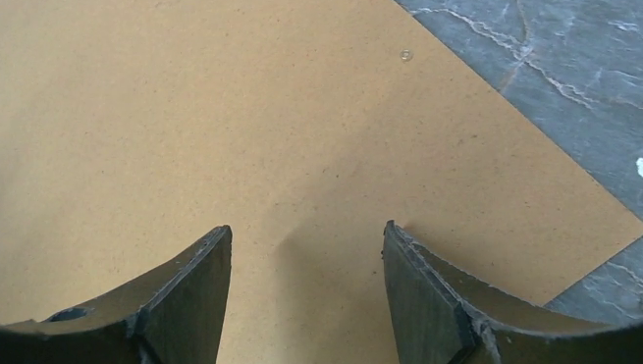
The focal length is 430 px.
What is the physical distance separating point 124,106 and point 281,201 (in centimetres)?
11.8

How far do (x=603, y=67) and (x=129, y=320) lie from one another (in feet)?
0.53

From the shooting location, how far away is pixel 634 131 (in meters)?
0.14

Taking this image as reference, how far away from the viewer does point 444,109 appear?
162 mm

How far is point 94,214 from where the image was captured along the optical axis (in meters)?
0.22

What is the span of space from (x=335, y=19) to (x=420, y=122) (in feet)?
0.22

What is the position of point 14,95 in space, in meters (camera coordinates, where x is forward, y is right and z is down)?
(0.280, -0.208, -0.058)

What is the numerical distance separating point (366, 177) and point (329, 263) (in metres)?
0.04

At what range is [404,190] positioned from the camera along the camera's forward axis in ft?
0.52

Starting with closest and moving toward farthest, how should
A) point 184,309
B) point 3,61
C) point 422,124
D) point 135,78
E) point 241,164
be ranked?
1. point 184,309
2. point 422,124
3. point 241,164
4. point 135,78
5. point 3,61

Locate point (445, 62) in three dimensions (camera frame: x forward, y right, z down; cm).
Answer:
(16.7, 4.8, -4.7)

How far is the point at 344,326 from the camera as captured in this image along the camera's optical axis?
0.503 feet

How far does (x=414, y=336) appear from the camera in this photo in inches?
4.09

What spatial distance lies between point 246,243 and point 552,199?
0.12 m

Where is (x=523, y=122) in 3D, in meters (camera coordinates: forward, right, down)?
(0.150, 0.071, -0.021)

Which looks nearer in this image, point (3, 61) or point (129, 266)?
point (129, 266)

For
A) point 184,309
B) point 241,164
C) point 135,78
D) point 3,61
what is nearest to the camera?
point 184,309

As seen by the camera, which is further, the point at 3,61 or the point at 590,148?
the point at 3,61

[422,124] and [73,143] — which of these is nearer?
[422,124]

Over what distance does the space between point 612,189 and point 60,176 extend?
26.2 centimetres

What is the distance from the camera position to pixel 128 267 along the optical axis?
200mm

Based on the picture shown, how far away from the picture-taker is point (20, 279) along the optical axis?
0.23 m

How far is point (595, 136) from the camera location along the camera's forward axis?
142 mm
